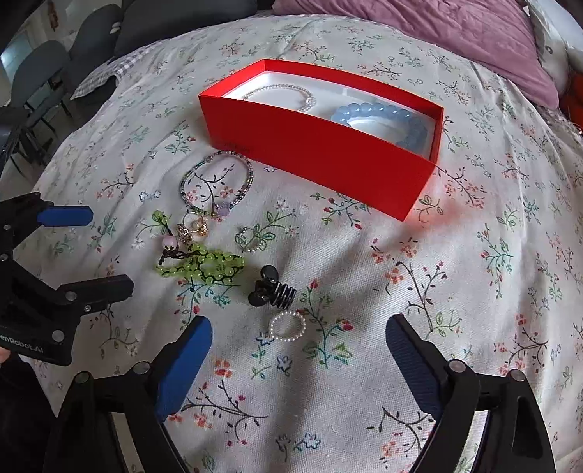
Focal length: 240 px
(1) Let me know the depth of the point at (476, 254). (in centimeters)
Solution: 13.5 centimeters
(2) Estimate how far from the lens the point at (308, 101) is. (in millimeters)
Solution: 178 millimeters
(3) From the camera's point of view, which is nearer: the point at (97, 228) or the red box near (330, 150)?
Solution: the red box near (330, 150)
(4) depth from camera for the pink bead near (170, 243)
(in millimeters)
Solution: 157 millimeters
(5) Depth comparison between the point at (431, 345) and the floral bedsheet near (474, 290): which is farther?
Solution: the floral bedsheet near (474, 290)
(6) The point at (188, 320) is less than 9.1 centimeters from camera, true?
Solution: no
